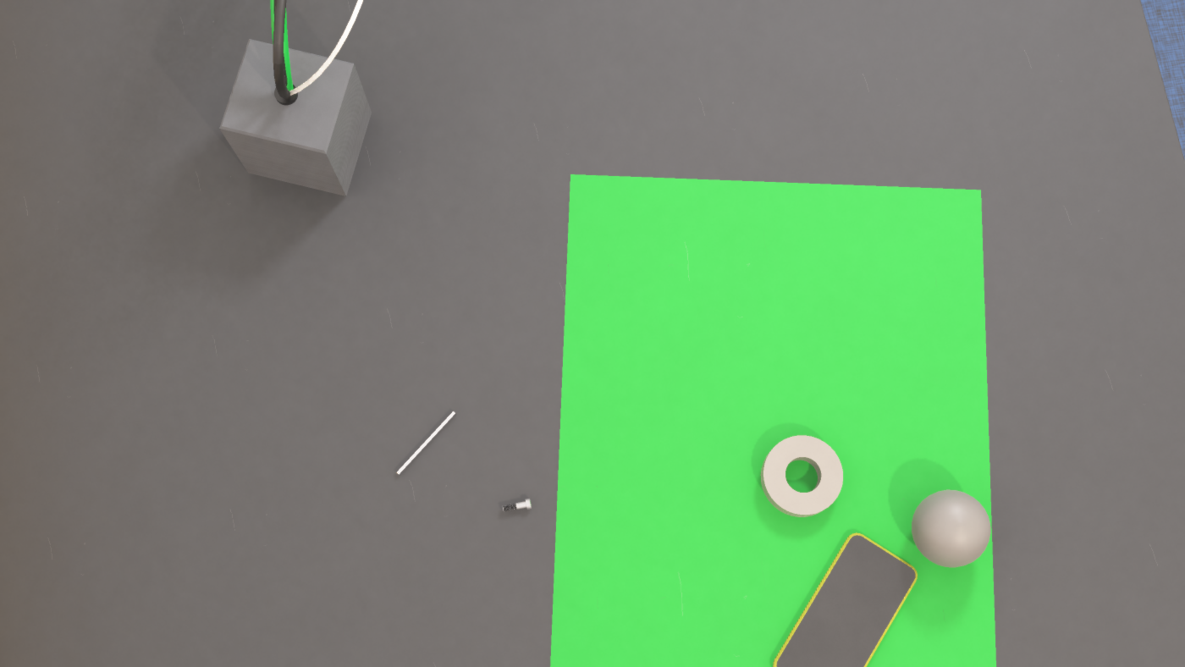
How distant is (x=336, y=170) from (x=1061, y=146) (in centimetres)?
68.2

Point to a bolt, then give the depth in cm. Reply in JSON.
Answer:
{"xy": [518, 505], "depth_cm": 123.9}

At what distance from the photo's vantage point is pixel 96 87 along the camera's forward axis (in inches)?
52.53

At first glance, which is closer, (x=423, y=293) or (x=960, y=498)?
(x=960, y=498)

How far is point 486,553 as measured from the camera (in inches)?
48.66

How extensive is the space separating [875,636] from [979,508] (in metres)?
0.14

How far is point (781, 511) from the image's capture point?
1.25 m

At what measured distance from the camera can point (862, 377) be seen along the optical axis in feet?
4.19

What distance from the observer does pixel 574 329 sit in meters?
1.28

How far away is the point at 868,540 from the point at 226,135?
2.187 feet

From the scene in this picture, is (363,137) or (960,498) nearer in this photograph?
(960,498)

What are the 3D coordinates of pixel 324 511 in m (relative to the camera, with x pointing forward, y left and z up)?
(1.243, 0.238, -0.158)

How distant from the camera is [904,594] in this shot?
1224 millimetres

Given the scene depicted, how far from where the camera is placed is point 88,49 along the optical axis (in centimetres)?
134.3

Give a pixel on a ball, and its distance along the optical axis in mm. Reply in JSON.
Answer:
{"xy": [950, 528], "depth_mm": 1181}

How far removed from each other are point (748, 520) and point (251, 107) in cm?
56.7

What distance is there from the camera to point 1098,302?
1.30 m

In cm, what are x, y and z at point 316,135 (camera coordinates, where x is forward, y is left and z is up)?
(120.5, 23.7, 17.1)
